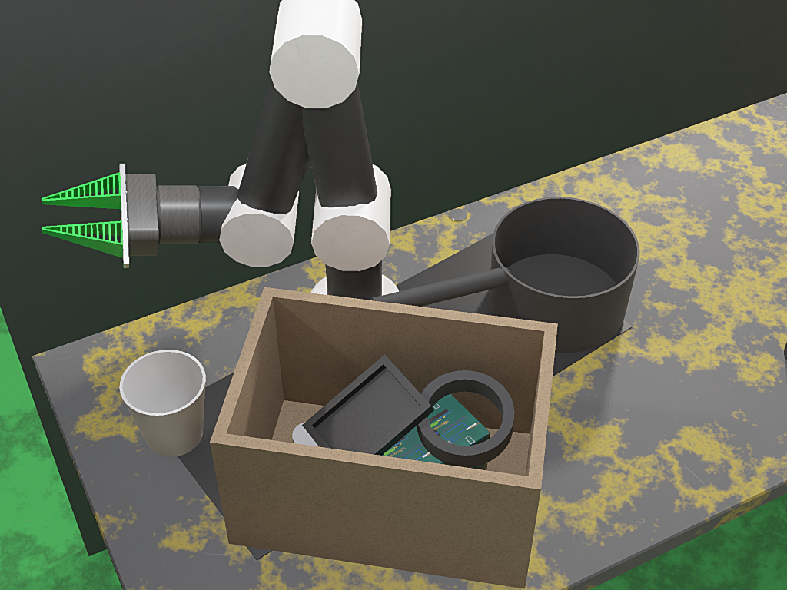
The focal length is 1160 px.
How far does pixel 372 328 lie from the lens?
1185 millimetres

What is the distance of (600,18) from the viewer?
182.2 centimetres

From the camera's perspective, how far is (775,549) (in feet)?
6.974

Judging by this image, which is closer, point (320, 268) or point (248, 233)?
point (248, 233)

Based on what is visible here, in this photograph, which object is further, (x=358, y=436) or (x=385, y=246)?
(x=385, y=246)

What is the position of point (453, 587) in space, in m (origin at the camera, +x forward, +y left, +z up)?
(1.139, -0.059, -0.288)

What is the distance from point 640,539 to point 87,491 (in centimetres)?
57.5

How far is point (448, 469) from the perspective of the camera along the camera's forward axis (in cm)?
102.9

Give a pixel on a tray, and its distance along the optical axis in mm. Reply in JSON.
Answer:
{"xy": [370, 412], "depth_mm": 1160}

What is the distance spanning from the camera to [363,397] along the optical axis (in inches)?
46.11

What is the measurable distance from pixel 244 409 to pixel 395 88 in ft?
2.444

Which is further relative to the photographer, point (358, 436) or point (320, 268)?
point (320, 268)

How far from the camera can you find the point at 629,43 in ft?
6.204

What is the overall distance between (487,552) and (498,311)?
35.1cm

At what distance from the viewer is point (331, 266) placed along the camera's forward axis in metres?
1.260

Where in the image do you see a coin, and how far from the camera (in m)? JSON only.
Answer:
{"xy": [458, 214], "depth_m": 1.516}

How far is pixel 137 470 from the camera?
1235 mm

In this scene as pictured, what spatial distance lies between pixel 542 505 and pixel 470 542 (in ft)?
0.456

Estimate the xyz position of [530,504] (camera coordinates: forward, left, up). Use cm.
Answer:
(103.2, -12.2, -18.7)
